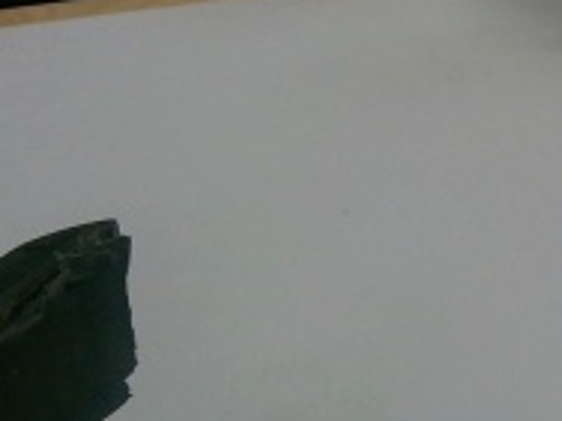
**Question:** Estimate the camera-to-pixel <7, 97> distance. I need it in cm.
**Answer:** Estimated at 34.3 cm.

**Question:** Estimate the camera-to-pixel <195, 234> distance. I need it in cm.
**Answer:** Estimated at 24.3 cm.

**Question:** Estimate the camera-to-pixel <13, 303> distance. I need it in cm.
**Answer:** Estimated at 7.4 cm.

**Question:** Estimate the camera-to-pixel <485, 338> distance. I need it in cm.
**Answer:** Estimated at 18.9 cm.

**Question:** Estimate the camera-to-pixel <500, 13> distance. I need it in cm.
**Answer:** Estimated at 38.8 cm.

